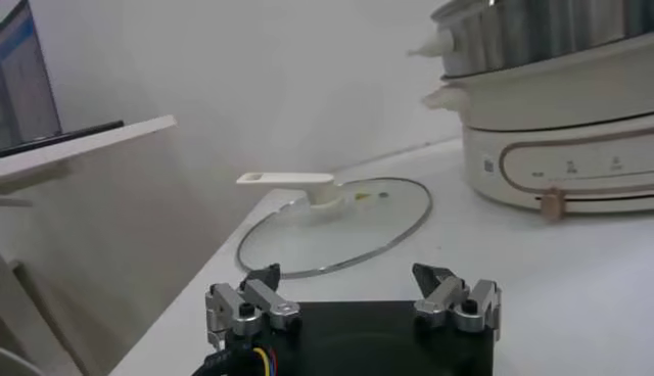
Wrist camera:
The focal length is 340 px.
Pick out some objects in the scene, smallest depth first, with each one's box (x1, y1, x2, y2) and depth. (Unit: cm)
1. white shelf: [0, 115, 177, 184], 35.7 cm
2. glass pot lid: [237, 178, 432, 279], 44.8 cm
3. laptop: [0, 0, 125, 157], 69.9 cm

